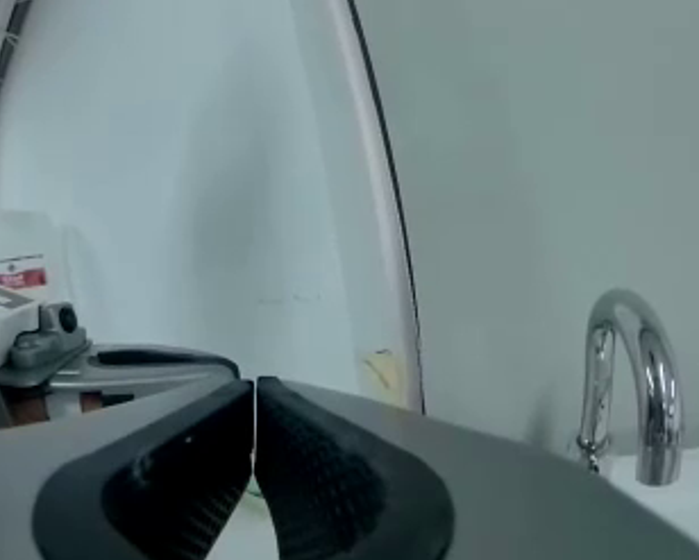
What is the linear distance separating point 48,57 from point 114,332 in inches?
46.13

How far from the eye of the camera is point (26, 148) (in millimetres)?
1099

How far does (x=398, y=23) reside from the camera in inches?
17.75

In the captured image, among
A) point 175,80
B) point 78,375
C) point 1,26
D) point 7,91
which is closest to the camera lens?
point 78,375

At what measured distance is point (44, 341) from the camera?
0.498 ft

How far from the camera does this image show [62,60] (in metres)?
0.754

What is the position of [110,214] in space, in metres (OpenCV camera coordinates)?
(-0.577, -0.144, 0.690)

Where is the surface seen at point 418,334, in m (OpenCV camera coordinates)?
(0.108, 0.085, 0.555)

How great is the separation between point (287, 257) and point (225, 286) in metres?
0.141

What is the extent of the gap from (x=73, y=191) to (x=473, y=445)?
45.90 inches

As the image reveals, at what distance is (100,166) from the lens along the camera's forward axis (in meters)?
0.684

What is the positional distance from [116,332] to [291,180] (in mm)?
693

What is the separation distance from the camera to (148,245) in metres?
0.622

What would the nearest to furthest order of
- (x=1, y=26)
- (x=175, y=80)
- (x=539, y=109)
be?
(x=539, y=109), (x=175, y=80), (x=1, y=26)

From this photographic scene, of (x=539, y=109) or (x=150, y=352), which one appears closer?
(x=150, y=352)

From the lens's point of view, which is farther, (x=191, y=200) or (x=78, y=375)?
(x=191, y=200)

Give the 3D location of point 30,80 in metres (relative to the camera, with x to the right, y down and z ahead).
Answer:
(-1.497, -0.918, 0.991)

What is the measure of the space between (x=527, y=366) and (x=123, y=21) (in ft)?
3.463

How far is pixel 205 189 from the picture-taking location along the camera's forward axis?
504 millimetres

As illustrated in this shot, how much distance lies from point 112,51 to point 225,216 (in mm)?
603

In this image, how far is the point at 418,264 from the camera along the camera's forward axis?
1.746ft

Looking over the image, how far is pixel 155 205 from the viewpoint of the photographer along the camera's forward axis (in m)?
0.582

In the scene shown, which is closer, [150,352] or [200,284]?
[150,352]
